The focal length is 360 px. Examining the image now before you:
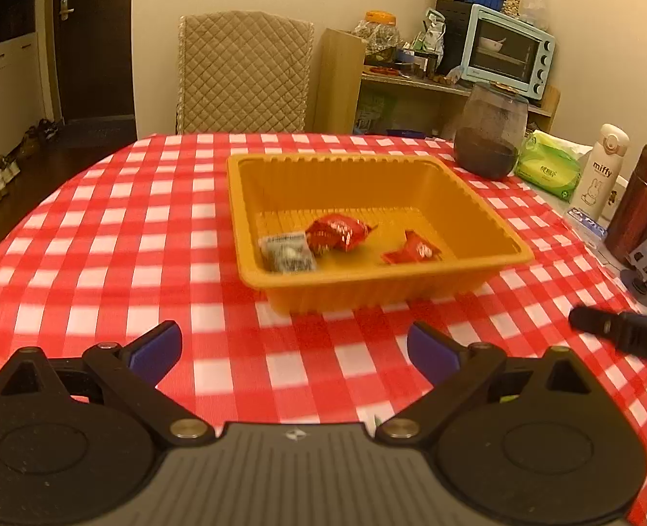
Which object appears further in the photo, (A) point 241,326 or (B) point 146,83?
(B) point 146,83

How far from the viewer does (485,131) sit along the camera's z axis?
0.557m

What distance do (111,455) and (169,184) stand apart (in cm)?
44.2

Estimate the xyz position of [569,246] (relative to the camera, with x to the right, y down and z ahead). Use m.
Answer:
(0.379, -0.017, 0.461)

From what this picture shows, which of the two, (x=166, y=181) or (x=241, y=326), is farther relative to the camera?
(x=166, y=181)

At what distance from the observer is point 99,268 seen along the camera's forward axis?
0.306 metres

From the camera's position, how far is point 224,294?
31.2 centimetres

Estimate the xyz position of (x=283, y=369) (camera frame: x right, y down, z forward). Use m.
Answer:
(-0.029, 0.081, 0.267)

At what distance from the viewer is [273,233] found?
394mm

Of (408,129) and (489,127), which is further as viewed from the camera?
(408,129)

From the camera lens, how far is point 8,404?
5.1 cm

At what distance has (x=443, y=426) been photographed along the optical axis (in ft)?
0.215

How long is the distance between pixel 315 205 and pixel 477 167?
1.137 feet

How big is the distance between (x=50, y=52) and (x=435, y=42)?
289.0 centimetres

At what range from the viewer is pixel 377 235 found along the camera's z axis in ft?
1.370

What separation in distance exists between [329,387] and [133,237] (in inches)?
10.14

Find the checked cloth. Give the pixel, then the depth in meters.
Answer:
(110,240), 0.339 meters

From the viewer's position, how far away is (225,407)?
23.4 centimetres

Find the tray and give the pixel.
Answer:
(251, 201)
